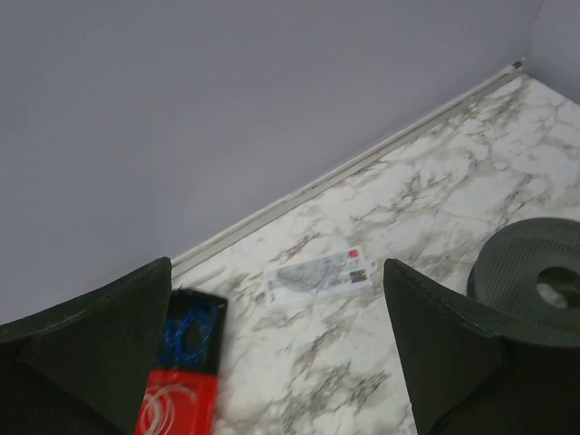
If you measured from the camera, would the surface at (530, 357) or the surface at (294, 231) be closer? The surface at (530, 357).
Report the depth value at the surface at (459, 212). Approximately 0.597 meters.
What's the range from the camera to the surface at (262, 162)? Approximately 0.616 meters.
Distance of the surface at (80, 416) relative to the surface at (459, 212)? Approximately 0.614 meters.
